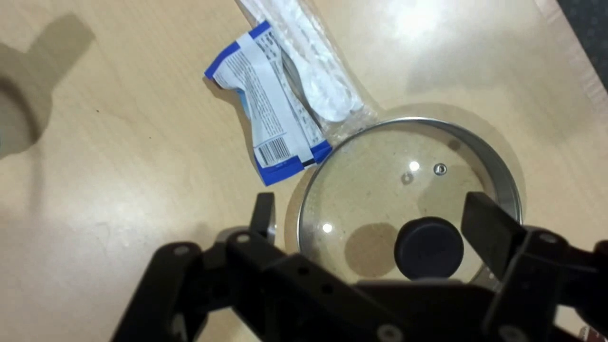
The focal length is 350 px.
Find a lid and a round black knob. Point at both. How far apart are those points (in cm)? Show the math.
Lid: pixel (393, 179), depth: about 34.3 cm
Round black knob: pixel (429, 245), depth: about 26.7 cm
Offset in the image plane: about 4.9 cm
Depth offset = 34.3 - 26.7 = 7.6 cm
Distance = sqrt(offset in the image plane^2 + depth offset^2) = sqrt(4.9^2 + 7.6^2) = 9.0 cm
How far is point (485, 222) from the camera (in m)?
0.14
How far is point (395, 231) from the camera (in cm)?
35.1
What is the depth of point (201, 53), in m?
0.32
